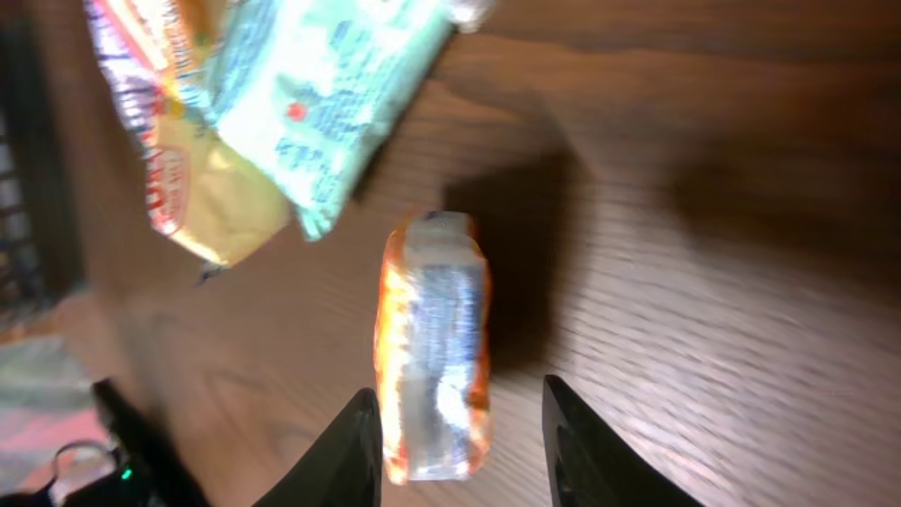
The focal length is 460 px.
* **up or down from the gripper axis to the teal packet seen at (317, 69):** up
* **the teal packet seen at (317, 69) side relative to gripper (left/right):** left
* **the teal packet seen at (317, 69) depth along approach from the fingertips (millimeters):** 88
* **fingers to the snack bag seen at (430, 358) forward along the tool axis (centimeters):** 2.0
